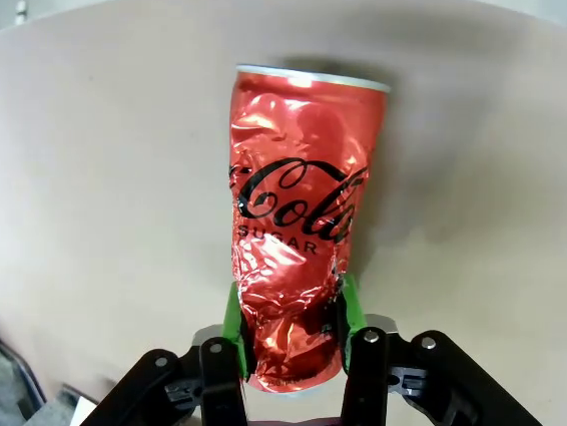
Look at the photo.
[request] Find the distance between the red can and the camera. Answer in inches. If something is missing from the image, reply "unknown".
[reply] 4.3
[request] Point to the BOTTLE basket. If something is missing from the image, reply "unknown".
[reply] unknown
